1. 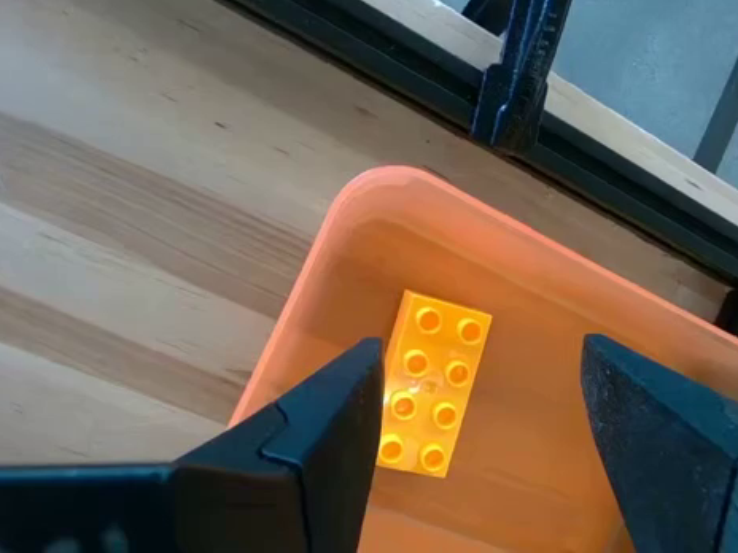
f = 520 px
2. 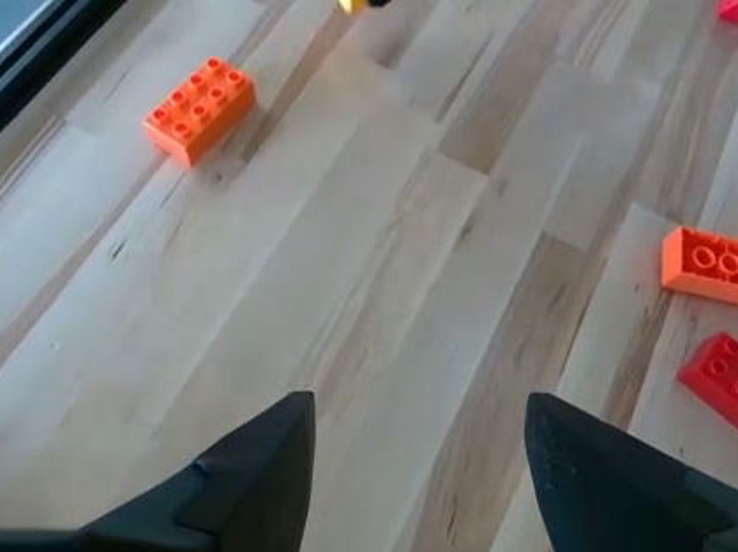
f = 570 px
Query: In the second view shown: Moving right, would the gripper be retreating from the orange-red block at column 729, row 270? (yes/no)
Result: No.
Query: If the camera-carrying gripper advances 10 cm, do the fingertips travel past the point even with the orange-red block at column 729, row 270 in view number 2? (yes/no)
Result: No.
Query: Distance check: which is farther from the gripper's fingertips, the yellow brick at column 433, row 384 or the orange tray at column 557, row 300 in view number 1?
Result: The orange tray.
